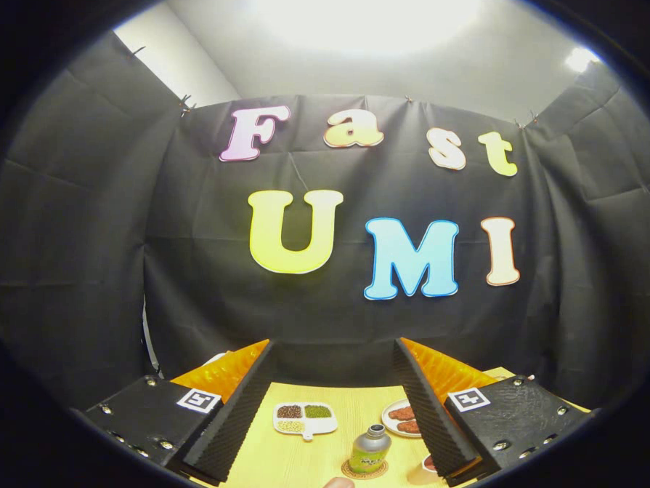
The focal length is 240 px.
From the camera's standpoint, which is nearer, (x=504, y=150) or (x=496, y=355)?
(x=496, y=355)

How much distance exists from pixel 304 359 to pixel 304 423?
0.28 meters

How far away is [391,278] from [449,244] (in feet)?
0.82

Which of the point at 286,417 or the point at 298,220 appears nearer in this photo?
the point at 286,417

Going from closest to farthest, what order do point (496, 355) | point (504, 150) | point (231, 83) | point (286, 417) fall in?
point (286, 417) < point (496, 355) < point (504, 150) < point (231, 83)

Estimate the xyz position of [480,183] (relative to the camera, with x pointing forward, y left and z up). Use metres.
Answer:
(0.781, -0.618, 0.283)

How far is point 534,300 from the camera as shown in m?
0.68

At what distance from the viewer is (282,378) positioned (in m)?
0.65

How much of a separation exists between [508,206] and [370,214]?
0.61m

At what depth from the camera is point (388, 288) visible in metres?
0.70

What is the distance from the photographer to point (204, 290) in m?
0.71

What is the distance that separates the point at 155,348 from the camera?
68.3 cm

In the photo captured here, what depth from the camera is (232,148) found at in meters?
0.84

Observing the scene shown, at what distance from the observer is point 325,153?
81.3 cm

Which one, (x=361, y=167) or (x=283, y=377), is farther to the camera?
(x=361, y=167)

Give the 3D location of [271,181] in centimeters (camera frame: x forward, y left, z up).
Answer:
(79.1, 18.6, 24.9)

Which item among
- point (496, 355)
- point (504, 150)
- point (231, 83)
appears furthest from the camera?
point (231, 83)

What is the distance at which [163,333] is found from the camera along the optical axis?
690mm

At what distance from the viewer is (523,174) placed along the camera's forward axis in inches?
31.31

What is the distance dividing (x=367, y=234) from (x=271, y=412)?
655 mm

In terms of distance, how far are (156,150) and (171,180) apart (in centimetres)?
21.8

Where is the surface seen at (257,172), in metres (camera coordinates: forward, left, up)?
(0.802, 0.245, 0.294)

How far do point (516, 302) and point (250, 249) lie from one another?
101.8 centimetres
